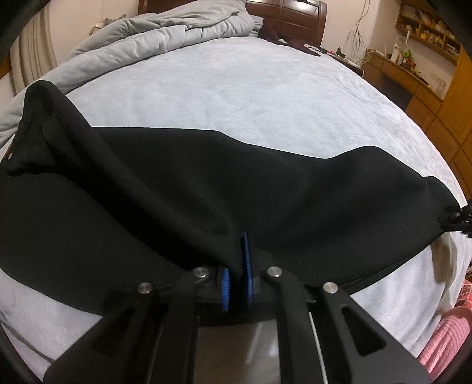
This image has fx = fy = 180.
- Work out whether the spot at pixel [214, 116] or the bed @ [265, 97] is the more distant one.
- The bed @ [265, 97] is farther.
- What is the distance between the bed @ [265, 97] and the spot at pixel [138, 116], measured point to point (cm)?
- approx 25.6cm
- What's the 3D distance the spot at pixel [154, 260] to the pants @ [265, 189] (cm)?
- About 11.0cm, straight-line.
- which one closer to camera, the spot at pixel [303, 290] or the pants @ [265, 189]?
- That's the spot at pixel [303, 290].
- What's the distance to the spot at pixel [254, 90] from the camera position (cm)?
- 36.4cm.
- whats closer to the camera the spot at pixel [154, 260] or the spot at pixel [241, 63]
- The spot at pixel [154, 260] is closest.
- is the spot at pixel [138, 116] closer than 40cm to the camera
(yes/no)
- yes
